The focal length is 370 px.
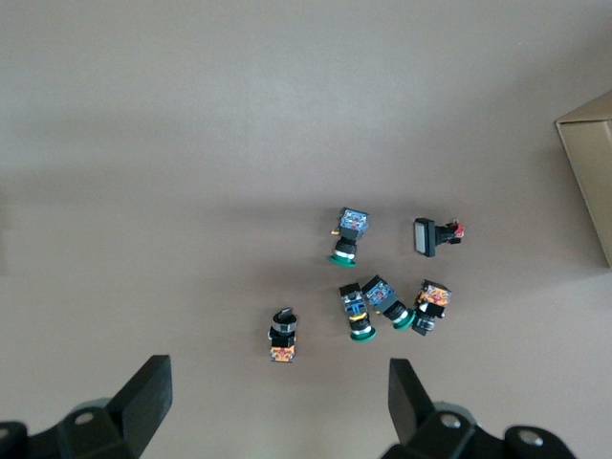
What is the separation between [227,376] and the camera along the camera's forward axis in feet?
1.888

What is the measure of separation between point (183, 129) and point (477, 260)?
45.4 cm

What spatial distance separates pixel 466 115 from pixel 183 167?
390 mm

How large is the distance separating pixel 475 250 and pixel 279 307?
0.298m

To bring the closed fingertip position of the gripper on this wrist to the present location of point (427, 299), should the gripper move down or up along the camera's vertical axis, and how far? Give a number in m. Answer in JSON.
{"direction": "down", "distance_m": 0.038}

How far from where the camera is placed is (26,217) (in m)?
0.520

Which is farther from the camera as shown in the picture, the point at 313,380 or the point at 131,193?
the point at 313,380

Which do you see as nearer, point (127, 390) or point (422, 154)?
point (127, 390)

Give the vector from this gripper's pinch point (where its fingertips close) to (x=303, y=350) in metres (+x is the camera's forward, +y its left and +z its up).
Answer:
(0.402, -0.003, -0.123)

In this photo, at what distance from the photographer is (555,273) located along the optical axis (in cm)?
54.2

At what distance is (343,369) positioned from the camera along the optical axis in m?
0.574

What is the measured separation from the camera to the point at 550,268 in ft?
1.773

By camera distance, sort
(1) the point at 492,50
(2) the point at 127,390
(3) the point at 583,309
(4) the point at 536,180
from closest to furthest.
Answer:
(2) the point at 127,390 < (1) the point at 492,50 < (4) the point at 536,180 < (3) the point at 583,309

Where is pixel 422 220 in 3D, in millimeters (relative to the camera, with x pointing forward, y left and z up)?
(510, -157, 15)

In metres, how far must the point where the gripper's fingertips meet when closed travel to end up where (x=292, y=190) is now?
0.369

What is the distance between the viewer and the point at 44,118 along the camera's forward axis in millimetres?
492

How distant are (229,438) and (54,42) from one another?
24.73 inches

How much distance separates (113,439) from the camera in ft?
0.333

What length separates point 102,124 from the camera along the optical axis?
0.494 meters

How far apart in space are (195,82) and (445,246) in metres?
0.410

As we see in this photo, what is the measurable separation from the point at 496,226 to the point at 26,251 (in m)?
0.680

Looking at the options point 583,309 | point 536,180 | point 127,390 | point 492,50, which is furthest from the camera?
point 583,309

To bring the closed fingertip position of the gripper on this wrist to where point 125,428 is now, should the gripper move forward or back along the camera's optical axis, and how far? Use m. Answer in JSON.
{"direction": "back", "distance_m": 0.049}

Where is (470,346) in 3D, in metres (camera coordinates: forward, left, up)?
(0.566, -0.250, -0.178)

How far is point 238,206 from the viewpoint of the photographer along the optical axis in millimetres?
518

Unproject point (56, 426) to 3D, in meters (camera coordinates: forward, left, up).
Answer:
(0.106, 0.073, -0.057)

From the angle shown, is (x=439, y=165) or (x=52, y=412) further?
(x=52, y=412)
